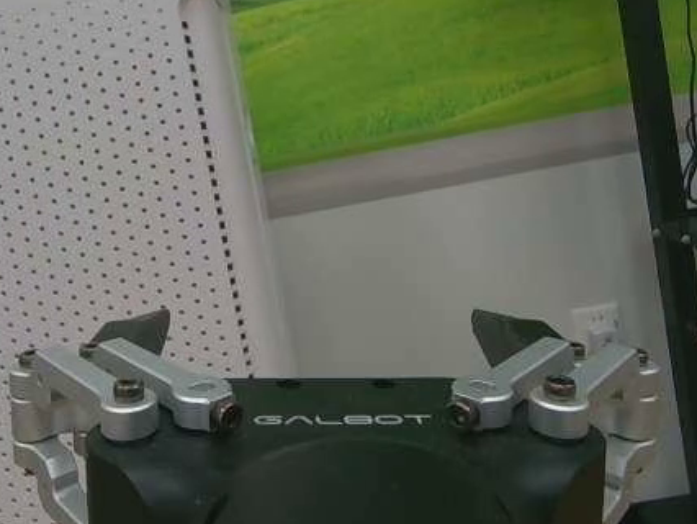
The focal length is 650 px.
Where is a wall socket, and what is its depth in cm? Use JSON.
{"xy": [598, 325], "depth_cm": 112.3}
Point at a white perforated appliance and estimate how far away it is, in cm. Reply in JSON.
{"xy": [8, 166], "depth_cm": 62.2}
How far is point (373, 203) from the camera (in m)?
1.14
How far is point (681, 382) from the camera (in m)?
1.01
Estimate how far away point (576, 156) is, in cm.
111.7
